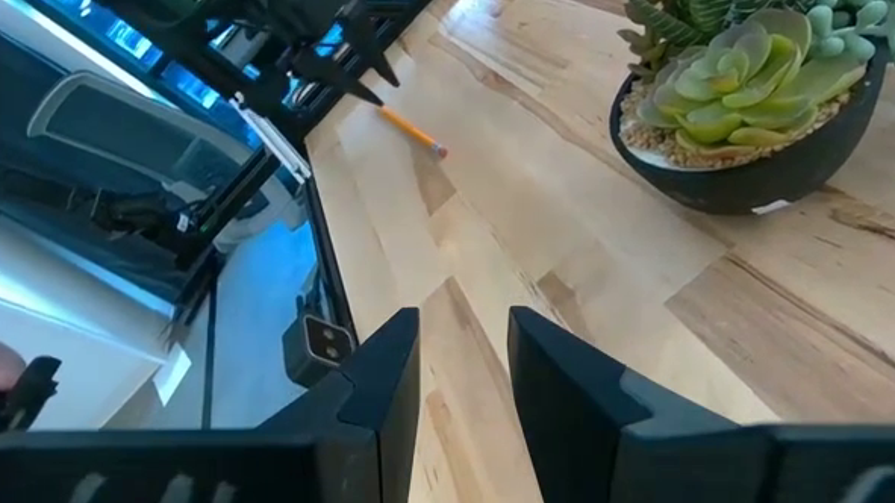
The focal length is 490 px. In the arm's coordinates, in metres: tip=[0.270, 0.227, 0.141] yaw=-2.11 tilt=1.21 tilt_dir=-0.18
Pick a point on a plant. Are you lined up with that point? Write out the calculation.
Plant: pixel (738, 96)
Where the gripper would land if lowered vertically: (708, 475)
Gap right in the picture ≈ 0.074 m
Gap up in the picture ≈ 0.104 m
Picture right, in the arm's axes = (cos(yaw), sin(yaw)) = (cos(-2.11), sin(-2.11)) = (-0.513, -0.858)
Picture up, in the arm's axes = (-sin(yaw), cos(yaw)) = (0.858, -0.513)
Move = gap right × picture right + gap up × picture up = 0.074 × (-0.513, -0.858) + 0.104 × (0.858, -0.513) = (0.051, -0.117) m
Target = tip + move = (0.270, 0.227) + (0.051, -0.117) = (0.321, 0.110) m
Length of the move = √(0.051² + (-0.117)²) = 0.128 m
Lined up (within 0.02 m)? 0.128 ≥ 0.02, so no
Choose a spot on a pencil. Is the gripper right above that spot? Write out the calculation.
Pencil: pixel (418, 134)
Where the gripper would land if lowered vertically: (708, 475)
Gap right in the picture ≈ -0.149 m
Gap up in the picture ≈ 0.339 m
Picture right, in the arm's axes = (cos(yaw), sin(yaw)) = (cos(-2.11), sin(-2.11)) = (-0.513, -0.858)
Picture up, in the arm's axes = (-sin(yaw), cos(yaw)) = (0.858, -0.513)
Move = gap right × picture right + gap up × picture up = -0.149 × (-0.513, -0.858) + 0.339 × (0.858, -0.513) = (0.367, -0.046) m
Target = tip + move = (0.270, 0.227) + (0.367, -0.046) = (0.637, 0.181) m
Length of the move = √(0.367² + (-0.046)²) = 0.370 m
Lined up (within 0.02 m)? 0.370 ≥ 0.02, so no
